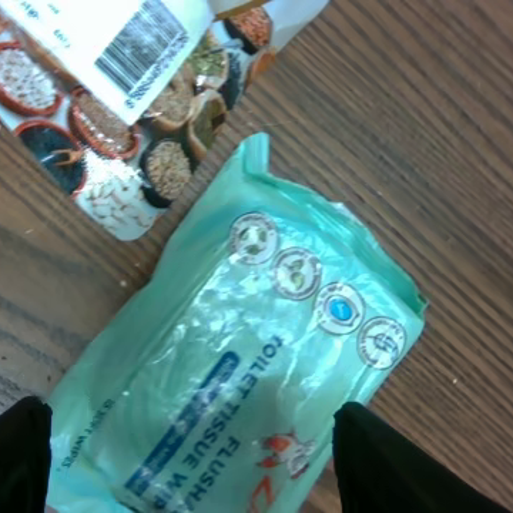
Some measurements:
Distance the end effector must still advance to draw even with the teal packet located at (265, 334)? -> I'd say 2.9 centimetres.
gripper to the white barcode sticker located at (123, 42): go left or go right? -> left
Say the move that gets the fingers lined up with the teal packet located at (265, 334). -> Move 1.6 centimetres right and 0.2 centimetres up to align with the teal packet located at (265, 334).
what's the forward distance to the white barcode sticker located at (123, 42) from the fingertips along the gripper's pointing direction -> Roughly 6.1 centimetres.
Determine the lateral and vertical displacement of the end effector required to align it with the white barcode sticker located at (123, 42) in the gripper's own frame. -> The sideways and vertical offset from the gripper's axis to the white barcode sticker located at (123, 42) is 2.1 centimetres left and 7.2 centimetres up.
